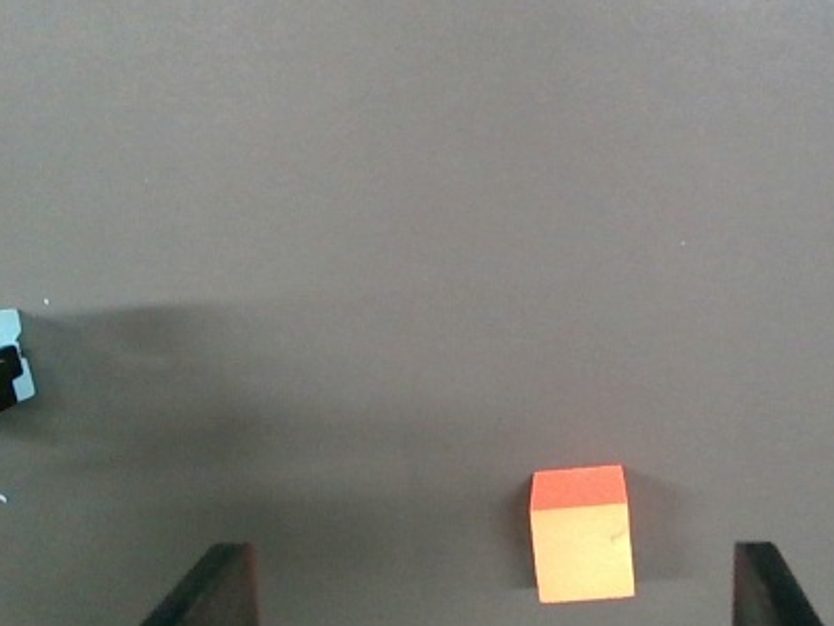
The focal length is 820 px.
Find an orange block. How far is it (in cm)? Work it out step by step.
Position in the image: (580, 506)
Endpoints: (575, 468), (586, 600)
Size in pixels = √((586 − 575)² + (600 − 468)²) = 132 px
Real size ≈ 8.4 cm
Distance = focal length × real size / size in pixels = 820 × 8.4 / 132 = 52.2 cm
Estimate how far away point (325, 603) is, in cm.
58.7
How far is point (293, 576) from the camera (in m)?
0.584
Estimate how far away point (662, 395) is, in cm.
54.8
